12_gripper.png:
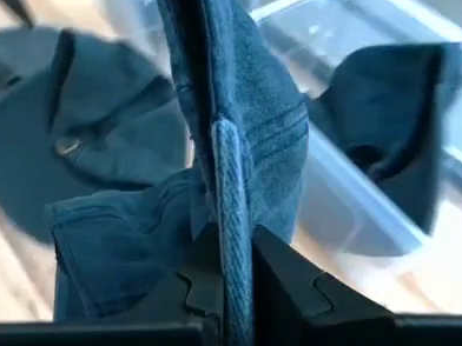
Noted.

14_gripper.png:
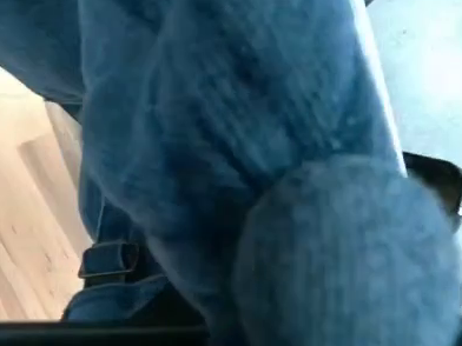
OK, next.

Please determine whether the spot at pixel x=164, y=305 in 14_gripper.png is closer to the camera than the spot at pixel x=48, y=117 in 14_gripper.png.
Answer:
Yes
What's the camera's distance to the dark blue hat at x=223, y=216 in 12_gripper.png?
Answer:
About 84mm from the camera.
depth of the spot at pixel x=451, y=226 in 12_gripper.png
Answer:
Around 417mm.
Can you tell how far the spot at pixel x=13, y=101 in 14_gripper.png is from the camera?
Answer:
The spot at pixel x=13, y=101 in 14_gripper.png sits about 258mm away.
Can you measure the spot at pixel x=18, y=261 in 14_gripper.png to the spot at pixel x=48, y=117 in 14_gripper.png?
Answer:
Close to 112mm.
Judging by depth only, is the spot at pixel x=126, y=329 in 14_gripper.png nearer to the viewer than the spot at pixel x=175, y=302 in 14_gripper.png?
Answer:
Yes
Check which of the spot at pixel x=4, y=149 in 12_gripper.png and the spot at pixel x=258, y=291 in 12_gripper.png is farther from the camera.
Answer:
It would be the spot at pixel x=4, y=149 in 12_gripper.png.
